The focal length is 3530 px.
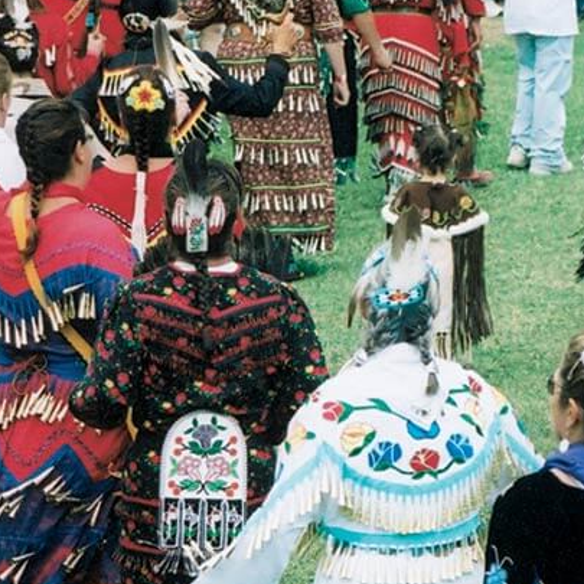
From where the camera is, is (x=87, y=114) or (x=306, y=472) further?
(x=87, y=114)

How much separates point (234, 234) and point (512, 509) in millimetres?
1592

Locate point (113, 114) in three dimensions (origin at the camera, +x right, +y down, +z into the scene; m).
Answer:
(-0.54, -0.54, 10.71)

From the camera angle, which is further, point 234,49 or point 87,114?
point 234,49

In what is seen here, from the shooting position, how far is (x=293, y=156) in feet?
53.8

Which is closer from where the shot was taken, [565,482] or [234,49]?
[565,482]

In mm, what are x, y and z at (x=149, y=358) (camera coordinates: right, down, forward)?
(-308, 143, 7633)

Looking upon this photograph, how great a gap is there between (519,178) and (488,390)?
12.6m

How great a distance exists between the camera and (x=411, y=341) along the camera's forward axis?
704 centimetres

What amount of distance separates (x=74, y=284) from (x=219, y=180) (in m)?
0.90

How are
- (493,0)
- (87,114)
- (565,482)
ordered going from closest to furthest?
1. (565,482)
2. (87,114)
3. (493,0)

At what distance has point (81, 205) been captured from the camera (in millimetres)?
8584

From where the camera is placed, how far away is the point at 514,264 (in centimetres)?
1687

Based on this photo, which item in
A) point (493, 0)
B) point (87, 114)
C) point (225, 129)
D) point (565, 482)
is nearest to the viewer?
point (565, 482)

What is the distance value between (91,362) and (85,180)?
3.37 feet

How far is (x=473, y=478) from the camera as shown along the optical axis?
7.09m

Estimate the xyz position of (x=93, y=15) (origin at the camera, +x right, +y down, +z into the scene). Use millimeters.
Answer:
(-897, -1248, 15952)

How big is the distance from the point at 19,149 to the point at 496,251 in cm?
889

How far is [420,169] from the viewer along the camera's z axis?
12.7m

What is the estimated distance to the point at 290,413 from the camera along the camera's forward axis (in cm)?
785

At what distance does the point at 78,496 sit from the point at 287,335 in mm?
1153

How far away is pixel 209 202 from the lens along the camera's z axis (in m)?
7.62

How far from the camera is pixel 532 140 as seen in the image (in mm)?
20079
